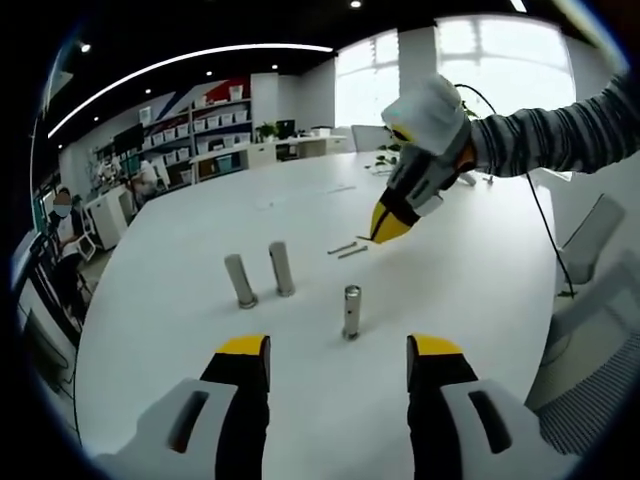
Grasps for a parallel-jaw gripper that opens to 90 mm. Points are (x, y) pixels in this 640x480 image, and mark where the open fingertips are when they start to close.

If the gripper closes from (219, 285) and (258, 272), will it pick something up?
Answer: Yes

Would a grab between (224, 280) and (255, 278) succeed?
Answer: Yes

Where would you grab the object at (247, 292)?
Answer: [[223, 286], [255, 274]]

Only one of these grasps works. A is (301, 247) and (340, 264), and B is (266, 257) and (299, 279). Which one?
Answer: B

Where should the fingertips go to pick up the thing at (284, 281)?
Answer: [[263, 271], [298, 264]]

